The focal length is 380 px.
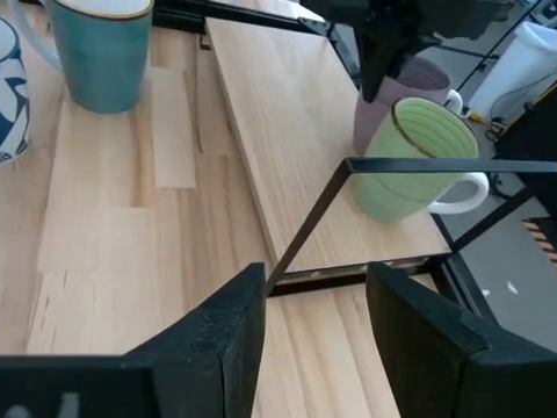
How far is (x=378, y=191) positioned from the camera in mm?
357

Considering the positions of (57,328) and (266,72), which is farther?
(266,72)

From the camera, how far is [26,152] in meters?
0.362

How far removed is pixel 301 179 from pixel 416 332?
0.321 m

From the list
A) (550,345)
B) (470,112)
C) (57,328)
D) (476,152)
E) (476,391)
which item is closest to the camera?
(476,391)

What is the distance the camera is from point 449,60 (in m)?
2.994

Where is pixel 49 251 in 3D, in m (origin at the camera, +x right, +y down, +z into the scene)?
(-0.190, 0.035, 0.313)

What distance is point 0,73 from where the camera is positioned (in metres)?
0.283

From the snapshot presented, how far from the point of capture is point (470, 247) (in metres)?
1.726

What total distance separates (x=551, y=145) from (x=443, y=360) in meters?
2.510

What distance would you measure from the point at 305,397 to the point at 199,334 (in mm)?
277

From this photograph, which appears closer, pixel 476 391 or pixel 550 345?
pixel 476 391

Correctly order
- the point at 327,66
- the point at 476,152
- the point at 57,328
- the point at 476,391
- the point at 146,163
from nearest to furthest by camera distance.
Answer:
1. the point at 476,391
2. the point at 57,328
3. the point at 476,152
4. the point at 146,163
5. the point at 327,66

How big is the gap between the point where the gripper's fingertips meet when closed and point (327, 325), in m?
0.259

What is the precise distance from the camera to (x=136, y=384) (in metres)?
0.035

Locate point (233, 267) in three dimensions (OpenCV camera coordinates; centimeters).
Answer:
(-4.2, 5.5, 35.7)

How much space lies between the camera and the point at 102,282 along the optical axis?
0.311m

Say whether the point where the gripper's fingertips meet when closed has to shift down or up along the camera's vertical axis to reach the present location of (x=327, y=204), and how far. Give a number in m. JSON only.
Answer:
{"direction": "up", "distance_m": 0.022}

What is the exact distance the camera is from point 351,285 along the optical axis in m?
0.385

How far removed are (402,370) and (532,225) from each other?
2.336m

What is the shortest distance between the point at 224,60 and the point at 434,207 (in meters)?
0.310

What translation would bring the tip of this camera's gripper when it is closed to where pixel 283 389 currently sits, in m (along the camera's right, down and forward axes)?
(-0.008, 0.127, 0.194)

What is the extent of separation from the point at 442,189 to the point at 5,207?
37.7 cm

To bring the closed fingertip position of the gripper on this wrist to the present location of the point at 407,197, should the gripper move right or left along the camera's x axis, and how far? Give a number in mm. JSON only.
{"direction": "right", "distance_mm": 106}

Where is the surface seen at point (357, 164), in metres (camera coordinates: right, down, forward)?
(0.045, -0.025, 0.213)

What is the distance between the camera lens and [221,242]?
1.211ft

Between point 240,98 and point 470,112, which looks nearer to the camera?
point 240,98
